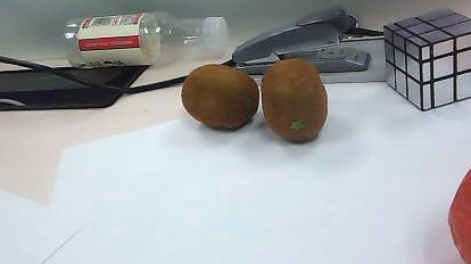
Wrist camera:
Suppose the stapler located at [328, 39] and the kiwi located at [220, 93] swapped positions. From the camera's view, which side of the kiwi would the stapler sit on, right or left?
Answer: left
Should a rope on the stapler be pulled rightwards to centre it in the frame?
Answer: no
